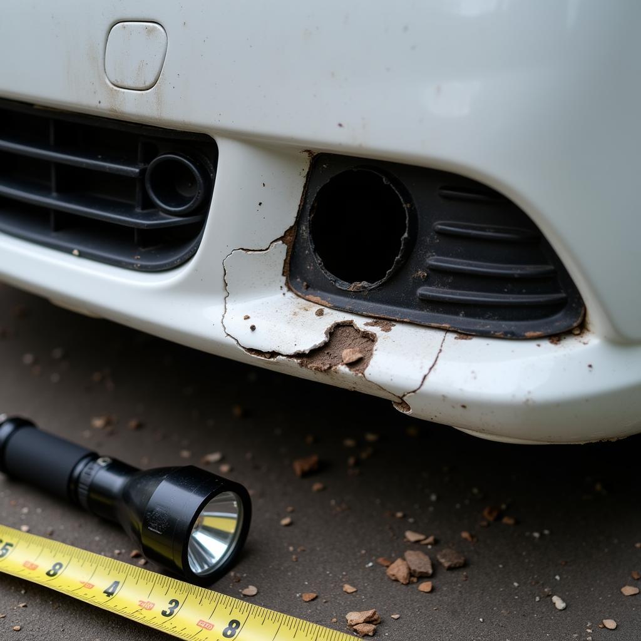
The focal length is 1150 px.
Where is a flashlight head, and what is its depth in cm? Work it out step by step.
Position in the image: (186, 521)
Opposite edges: (123, 491), (241, 544)
Size in the image = √((241 − 123)² + (544 − 491)²) = 129 px
Actual size ≈ 8.0 cm
Distance from the camera = focal length × actual size ÷ size in the image = 1150 × 8.0 ÷ 129 = 71.3 cm
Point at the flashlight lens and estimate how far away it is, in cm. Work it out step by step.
Position in the image: (215, 533)
Opposite edges: (196, 573), (234, 492)
Size in the image = √((234 − 196)² + (573 − 492)²) = 89 px
Actual size ≈ 5.6 cm
Distance from the camera = focal length × actual size ÷ size in the image = 1150 × 5.6 ÷ 89 = 72.4 cm
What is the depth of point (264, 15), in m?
0.629
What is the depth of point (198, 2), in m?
0.647
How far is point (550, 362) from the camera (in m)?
0.617
